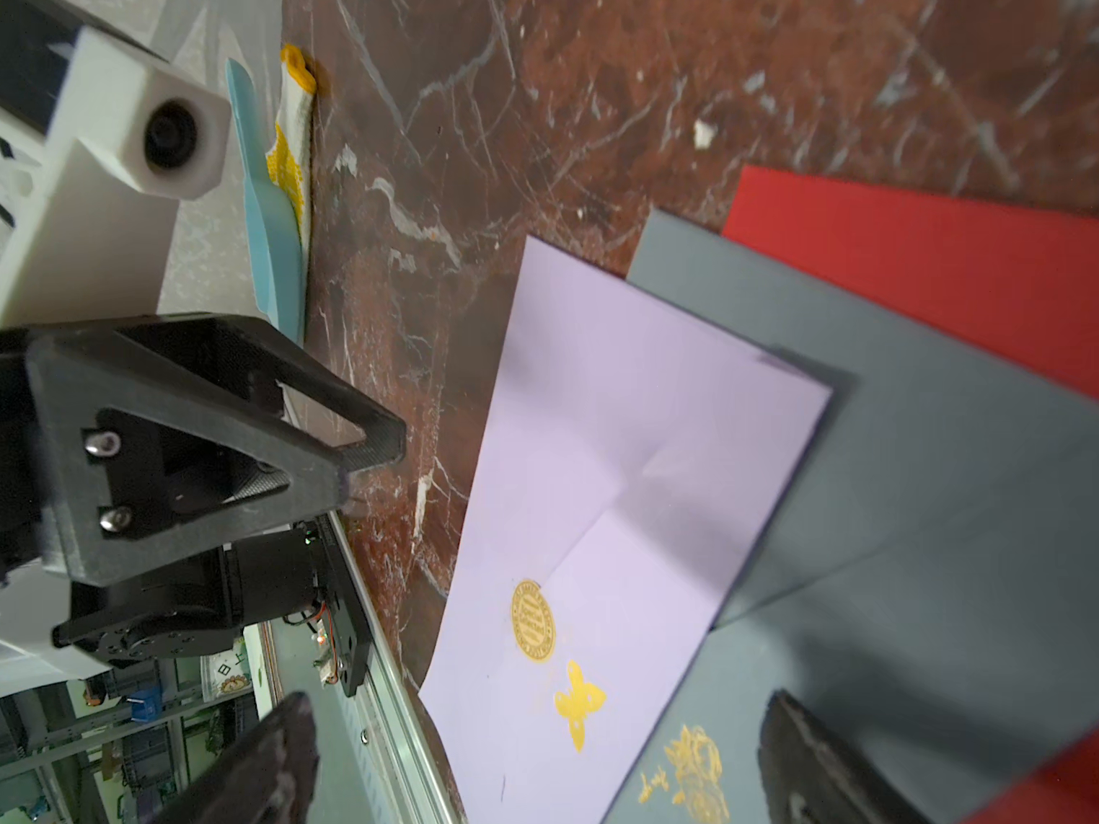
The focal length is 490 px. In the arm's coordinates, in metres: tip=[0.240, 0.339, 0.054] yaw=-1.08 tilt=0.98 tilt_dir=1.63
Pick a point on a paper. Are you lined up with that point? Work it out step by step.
Paper: pixel (648, 422)
Going straight down, the gripper lands at: (681, 642)
Error right in the image ≈ -0.012 m
Error up in the image ≈ 0.051 m
Image right, in the arm's axes = (cos(yaw), sin(yaw)) = (cos(-1.08), sin(-1.08)) = (0.471, -0.882)
Image up, in the arm's axes = (-sin(yaw), cos(yaw)) = (0.882, 0.471)
Move = error right × image right + error up × image up = -0.012 × (0.471, -0.882) + 0.051 × (0.882, 0.471) = (0.039, 0.035) m
Goal = tip + move = (0.240, 0.339) + (0.039, 0.035) = (0.279, 0.374) m
Distance to move = √(0.039² + 0.035²) = 0.052 m
Lined up (within 0.02 m)? 0.052 ≥ 0.02, so no
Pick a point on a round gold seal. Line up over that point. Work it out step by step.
Round gold seal: pixel (533, 623)
Going straight down, the gripper lands at: (681, 642)
Error right in the image ≈ -0.064 m
Error up in the image ≈ -0.020 m (measured parallel to the ground, though from here the point appears above the landing spot)
Image right, in the arm's axes = (cos(yaw), sin(yaw)) = (cos(-1.08), sin(-1.08)) = (0.471, -0.882)
Image up, in the arm's axes = (-sin(yaw), cos(yaw)) = (0.882, 0.471)
Move = error right × image right + error up × image up = -0.064 × (0.471, -0.882) + (-0.020) × (0.882, 0.471) = (-0.048, 0.047) m
Goal = tip + move = (0.240, 0.339) + (-0.048, 0.047) = (0.192, 0.386) m
Distance to move = √((-0.048)² + 0.047²) = 0.067 m
Already lined up (within 0.02 m)? 0.067 ≥ 0.02, so no
